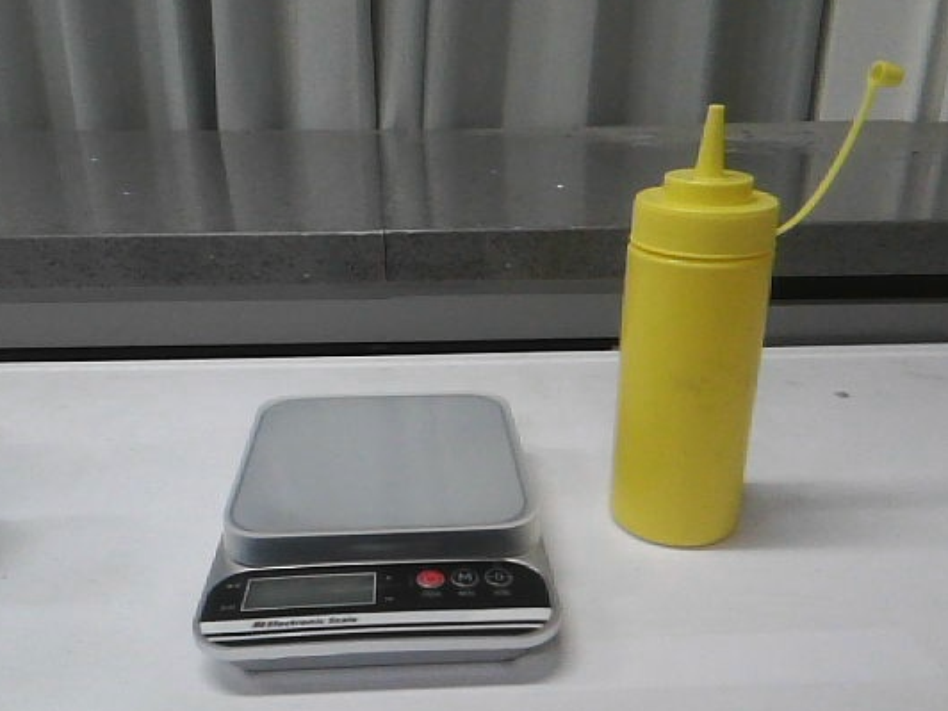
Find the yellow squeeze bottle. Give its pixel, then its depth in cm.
(702, 245), 36.8 cm
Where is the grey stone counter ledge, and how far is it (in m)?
(904, 205), 1.230 m
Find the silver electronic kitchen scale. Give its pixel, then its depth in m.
(378, 556), 0.378 m
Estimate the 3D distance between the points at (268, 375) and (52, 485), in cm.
18.2
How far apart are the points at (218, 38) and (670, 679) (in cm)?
113.6
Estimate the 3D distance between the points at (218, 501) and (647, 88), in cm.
103.0
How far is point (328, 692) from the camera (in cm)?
33.6
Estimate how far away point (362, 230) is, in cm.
62.8
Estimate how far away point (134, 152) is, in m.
1.264
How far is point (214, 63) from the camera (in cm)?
120.5
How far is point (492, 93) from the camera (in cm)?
123.6
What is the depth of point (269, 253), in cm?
62.9
